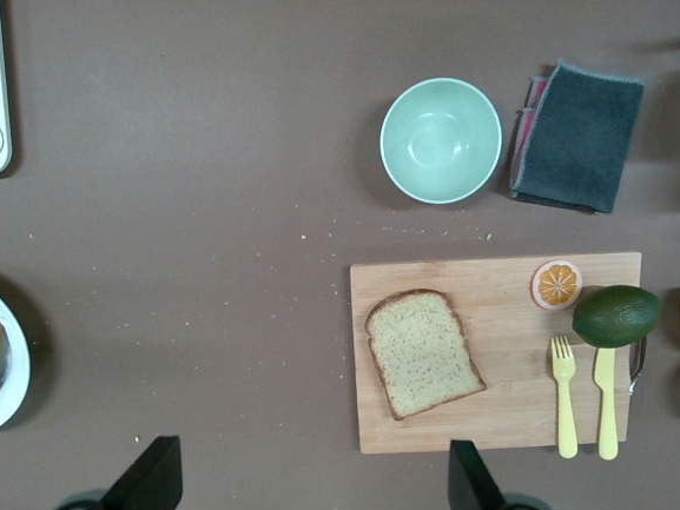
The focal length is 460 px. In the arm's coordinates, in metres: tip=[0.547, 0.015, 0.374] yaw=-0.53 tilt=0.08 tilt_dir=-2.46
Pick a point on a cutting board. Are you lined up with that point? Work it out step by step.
Cutting board: pixel (509, 330)
Spot straight below the gripper: (345, 276)
Error right in the image ≈ 0.190 m
Error up in the image ≈ -0.063 m
Image right, in the arm's axes = (cos(yaw), sin(yaw)) = (cos(-0.53), sin(-0.53)) = (0.863, -0.506)
Image up, in the arm's axes = (-sin(yaw), cos(yaw)) = (0.506, 0.863)
Move = error right × image right + error up × image up = 0.190 × (0.863, -0.506) + (-0.063) × (0.506, 0.863) = (0.132, -0.151) m
New position = tip + move = (0.547, 0.015) + (0.132, -0.151) = (0.679, -0.136) m
Length of the move = √(0.132² + (-0.151)²) = 0.201 m
Lined up (within 0.02 m)? 0.201 ≥ 0.02, so no
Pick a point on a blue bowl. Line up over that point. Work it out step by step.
Blue bowl: pixel (442, 128)
Spot straight below the gripper: (345, 276)
Error right in the image ≈ 0.105 m
Error up in the image ≈ 0.161 m
Image right, in the arm's axes = (cos(yaw), sin(yaw)) = (cos(-0.53), sin(-0.53)) = (0.863, -0.506)
Image up, in the arm's axes = (-sin(yaw), cos(yaw)) = (0.506, 0.863)
Move = error right × image right + error up × image up = 0.105 × (0.863, -0.506) + 0.161 × (0.506, 0.863) = (0.172, 0.086) m
New position = tip + move = (0.547, 0.015) + (0.172, 0.086) = (0.719, 0.101) m
Length of the move = √(0.172² + 0.086²) = 0.192 m
Lined up before the move (within 0.02 m)? 0.192 ≥ 0.02, so no
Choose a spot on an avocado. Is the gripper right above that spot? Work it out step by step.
Avocado: pixel (618, 315)
Spot straight below the gripper: (345, 276)
Error right in the image ≈ 0.279 m
Error up in the image ≈ -0.029 m
Image right, in the arm's axes = (cos(yaw), sin(yaw)) = (cos(-0.53), sin(-0.53)) = (0.863, -0.506)
Image up, in the arm's axes = (-sin(yaw), cos(yaw)) = (0.506, 0.863)
Move = error right × image right + error up × image up = 0.279 × (0.863, -0.506) + (-0.029) × (0.506, 0.863) = (0.226, -0.166) m
New position = tip + move = (0.547, 0.015) + (0.226, -0.166) = (0.773, -0.151) m
Length of the move = √(0.226² + (-0.166)²) = 0.280 m
Lined up (within 0.02 m)? 0.280 ≥ 0.02, so no
